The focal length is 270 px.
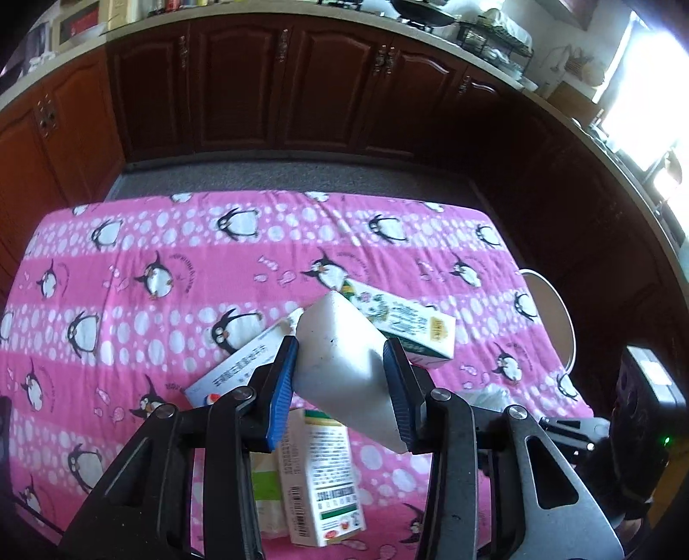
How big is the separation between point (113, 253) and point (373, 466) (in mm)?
367

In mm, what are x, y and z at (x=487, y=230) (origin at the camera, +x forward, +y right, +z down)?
(409, 256, -90)

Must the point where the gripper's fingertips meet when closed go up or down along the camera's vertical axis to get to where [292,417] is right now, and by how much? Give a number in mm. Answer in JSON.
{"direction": "down", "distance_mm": 59}

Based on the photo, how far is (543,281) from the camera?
0.521 metres

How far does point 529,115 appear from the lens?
3.043 ft

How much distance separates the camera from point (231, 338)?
0.748 ft

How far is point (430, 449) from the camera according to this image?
0.064 metres

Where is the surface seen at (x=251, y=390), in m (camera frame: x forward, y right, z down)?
(0.079, -0.030, 0.036)

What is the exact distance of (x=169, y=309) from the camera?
225 millimetres

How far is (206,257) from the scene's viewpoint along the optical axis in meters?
0.264

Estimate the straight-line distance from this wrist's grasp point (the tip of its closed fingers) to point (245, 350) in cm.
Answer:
11.4

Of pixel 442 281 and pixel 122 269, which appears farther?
pixel 442 281

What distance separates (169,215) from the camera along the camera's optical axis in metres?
0.281

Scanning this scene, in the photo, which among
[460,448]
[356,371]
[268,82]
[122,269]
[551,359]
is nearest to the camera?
[460,448]

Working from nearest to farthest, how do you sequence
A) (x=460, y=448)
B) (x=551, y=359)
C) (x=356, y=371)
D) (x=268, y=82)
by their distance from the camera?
(x=460, y=448) → (x=356, y=371) → (x=551, y=359) → (x=268, y=82)

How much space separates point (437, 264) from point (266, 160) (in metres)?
1.149

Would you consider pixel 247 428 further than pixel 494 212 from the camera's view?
No

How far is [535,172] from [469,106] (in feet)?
1.599

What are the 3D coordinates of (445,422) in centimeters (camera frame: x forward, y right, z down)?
(6.4, 3.0, 4.0)

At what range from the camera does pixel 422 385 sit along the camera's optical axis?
0.083 meters

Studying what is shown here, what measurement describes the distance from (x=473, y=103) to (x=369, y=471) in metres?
1.536

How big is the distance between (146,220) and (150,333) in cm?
15.9

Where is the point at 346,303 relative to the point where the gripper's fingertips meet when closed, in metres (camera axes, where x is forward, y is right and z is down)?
(0.002, 0.003, -0.024)

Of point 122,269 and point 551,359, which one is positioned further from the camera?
point 551,359

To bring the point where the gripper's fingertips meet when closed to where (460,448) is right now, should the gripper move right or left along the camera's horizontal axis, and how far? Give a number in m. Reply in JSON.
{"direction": "right", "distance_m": 0.030}

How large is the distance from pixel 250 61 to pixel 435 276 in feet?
3.485

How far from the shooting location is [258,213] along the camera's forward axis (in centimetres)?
31.2
